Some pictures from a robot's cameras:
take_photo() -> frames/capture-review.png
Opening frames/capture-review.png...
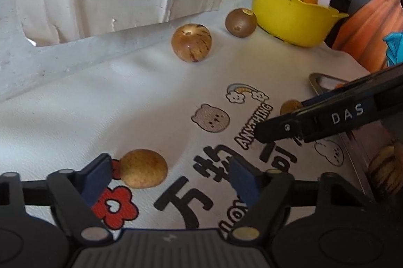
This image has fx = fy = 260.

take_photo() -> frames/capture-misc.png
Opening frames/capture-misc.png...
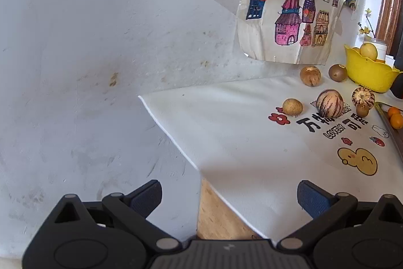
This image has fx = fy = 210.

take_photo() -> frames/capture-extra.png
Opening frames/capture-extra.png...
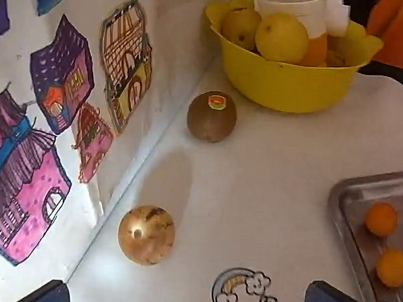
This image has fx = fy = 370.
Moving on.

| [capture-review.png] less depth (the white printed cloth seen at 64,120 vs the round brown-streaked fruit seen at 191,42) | white printed cloth |
